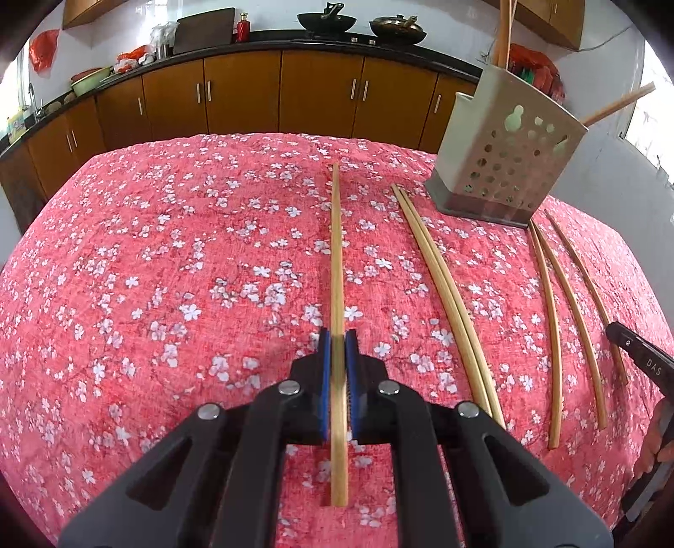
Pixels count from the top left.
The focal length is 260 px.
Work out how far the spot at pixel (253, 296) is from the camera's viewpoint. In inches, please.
Depth: 5.5 inches.
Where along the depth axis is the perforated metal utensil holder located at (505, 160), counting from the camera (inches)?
Close to 6.7 inches.
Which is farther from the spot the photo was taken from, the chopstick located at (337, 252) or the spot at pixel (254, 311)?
The chopstick located at (337, 252) sits farther back.
